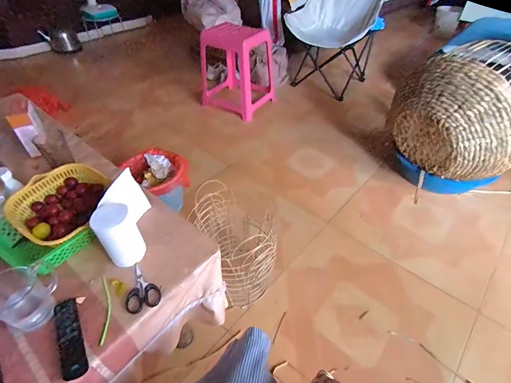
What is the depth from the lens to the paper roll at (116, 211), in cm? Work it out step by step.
Edges: (104, 192), (145, 254)
Actual size parallel to the image plane ≈ 16.3 cm
Size in the image = √((145 - 104)² + (254 - 192)²) = 74 px
Focal length ≈ 300 px
Depth = focal length · actual size / size in the image = 300 · 16.3 / 74 = 66.1 cm
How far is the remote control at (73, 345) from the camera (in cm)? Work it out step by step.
Edges: (62, 301), (76, 379)
Actual size parallel to the image plane ≈ 14.0 cm
Size in the image = √((76 - 62)² + (379 - 301)²) = 79 px
Depth = focal length · actual size / size in the image = 300 · 14.0 / 79 = 53.2 cm
